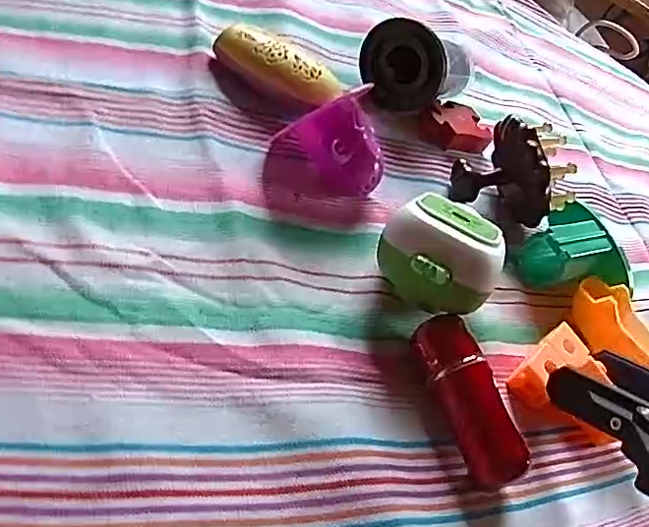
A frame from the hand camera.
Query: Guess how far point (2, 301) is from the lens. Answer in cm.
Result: That's 18.4 centimetres.
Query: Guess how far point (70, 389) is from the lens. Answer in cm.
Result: That's 17.7 centimetres.
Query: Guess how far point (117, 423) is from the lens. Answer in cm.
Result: That's 17.7 centimetres.
